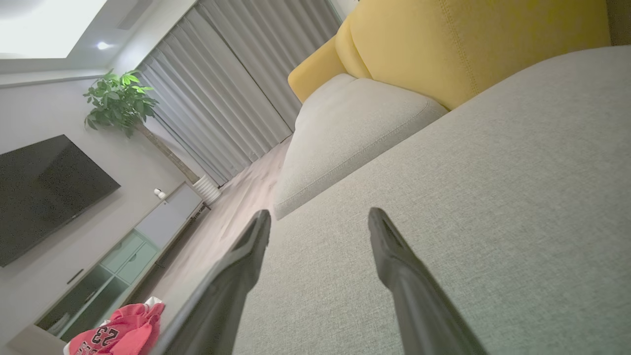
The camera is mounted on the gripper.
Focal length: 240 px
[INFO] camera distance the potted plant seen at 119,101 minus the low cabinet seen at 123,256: 0.8 m
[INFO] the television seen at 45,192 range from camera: 2.0 m
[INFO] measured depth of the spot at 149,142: 3.5 m
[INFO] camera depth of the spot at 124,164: 2.9 m
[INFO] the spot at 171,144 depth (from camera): 3.8 m
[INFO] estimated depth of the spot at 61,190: 2.1 m
